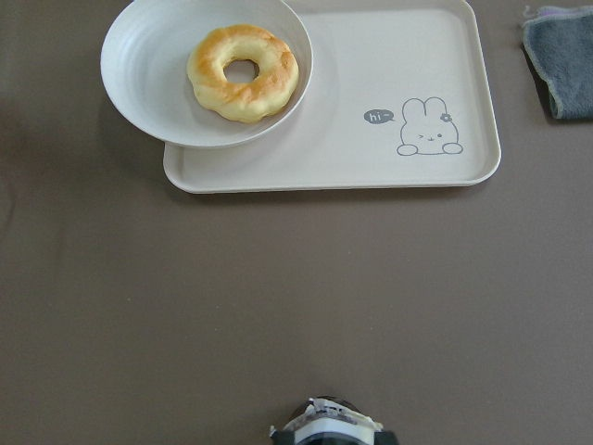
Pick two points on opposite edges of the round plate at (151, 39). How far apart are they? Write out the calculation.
Actual size ≈ 19.3 cm
Edge pixels: (102, 74), (310, 74)
Apparent size = 310 - 102 = 208 px
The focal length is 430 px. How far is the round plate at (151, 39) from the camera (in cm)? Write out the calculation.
Distance = focal length × actual size / apparent size = 430 × 19.3 / 208 = 39.9 cm
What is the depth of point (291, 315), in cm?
35.6
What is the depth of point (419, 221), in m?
0.377
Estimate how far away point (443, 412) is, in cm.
32.5
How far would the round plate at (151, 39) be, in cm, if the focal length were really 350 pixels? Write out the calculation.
Distance = focal length × actual size / apparent size = 350 × 19.3 / 208 = 32.5 cm
